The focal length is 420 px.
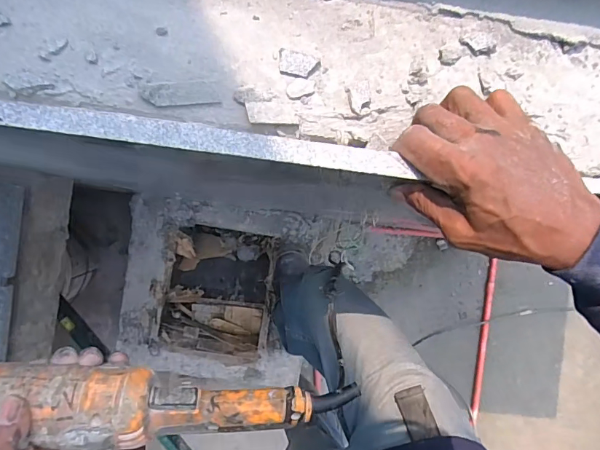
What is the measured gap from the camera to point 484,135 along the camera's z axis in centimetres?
27.0

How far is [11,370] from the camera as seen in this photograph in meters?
0.325

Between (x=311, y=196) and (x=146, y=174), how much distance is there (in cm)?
43.0

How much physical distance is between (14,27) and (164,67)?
0.120 m

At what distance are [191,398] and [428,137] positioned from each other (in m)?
0.266

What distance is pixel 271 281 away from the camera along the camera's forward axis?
112.5 cm

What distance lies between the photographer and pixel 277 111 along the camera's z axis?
13.57 inches

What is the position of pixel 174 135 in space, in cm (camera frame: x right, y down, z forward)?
(-8.5, -6.0, 28.4)

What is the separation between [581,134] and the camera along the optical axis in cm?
36.8

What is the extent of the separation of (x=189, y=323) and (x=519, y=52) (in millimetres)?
988

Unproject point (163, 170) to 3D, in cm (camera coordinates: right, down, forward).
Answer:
(-35.3, -14.2, 108.7)

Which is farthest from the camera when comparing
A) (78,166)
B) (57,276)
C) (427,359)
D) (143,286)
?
(427,359)

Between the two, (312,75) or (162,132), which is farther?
(312,75)

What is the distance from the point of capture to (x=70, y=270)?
3.723 ft

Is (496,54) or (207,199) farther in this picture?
(207,199)

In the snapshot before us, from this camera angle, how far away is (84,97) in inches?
13.43

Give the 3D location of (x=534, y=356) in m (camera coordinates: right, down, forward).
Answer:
(0.809, 0.453, 1.449)

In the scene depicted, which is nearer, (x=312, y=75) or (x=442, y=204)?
(x=442, y=204)

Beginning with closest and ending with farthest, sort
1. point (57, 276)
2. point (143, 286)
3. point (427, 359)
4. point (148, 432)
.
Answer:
point (148, 432)
point (57, 276)
point (143, 286)
point (427, 359)

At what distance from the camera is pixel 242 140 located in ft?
0.945

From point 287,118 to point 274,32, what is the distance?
2.87 inches

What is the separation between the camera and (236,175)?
109.5 centimetres

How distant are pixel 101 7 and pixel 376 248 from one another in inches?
47.92
